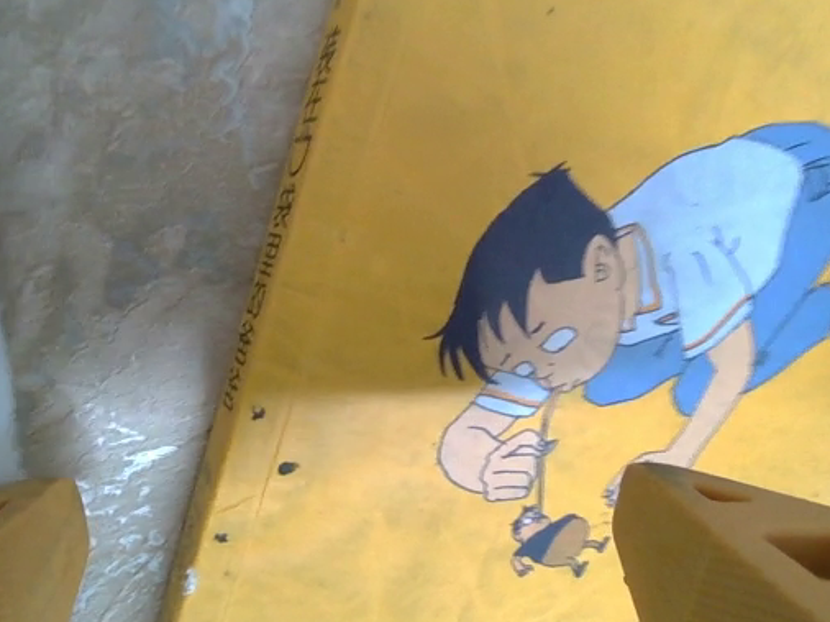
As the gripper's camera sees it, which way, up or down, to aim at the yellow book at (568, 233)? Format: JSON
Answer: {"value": "up"}
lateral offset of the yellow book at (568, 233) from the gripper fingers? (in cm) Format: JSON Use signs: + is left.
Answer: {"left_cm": -3.5}
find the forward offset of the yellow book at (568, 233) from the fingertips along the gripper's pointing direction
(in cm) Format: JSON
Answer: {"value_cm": 2.3}
